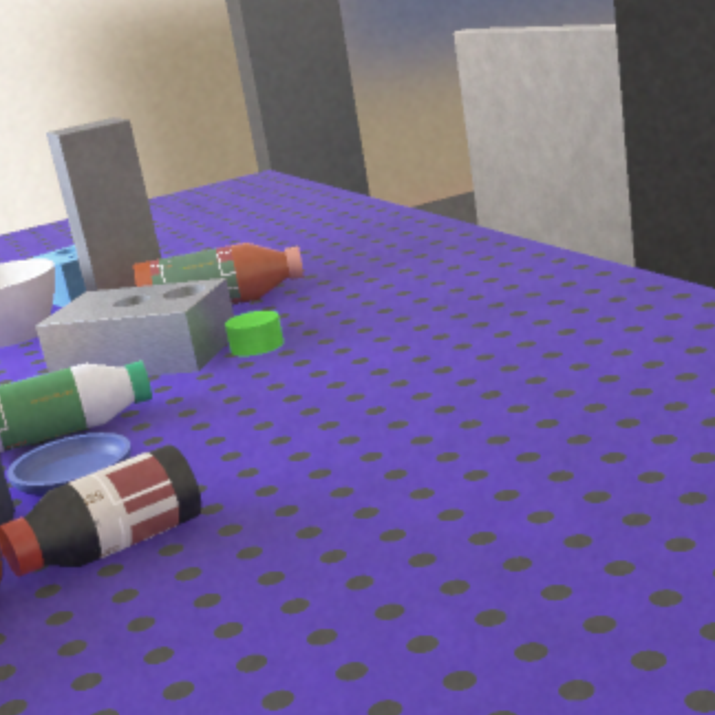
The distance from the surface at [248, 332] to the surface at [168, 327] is 6.5 cm.
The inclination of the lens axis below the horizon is 18°.
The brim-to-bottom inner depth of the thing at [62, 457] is 1.1 cm.
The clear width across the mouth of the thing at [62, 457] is 7.5 cm.
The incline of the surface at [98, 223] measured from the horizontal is 90°.
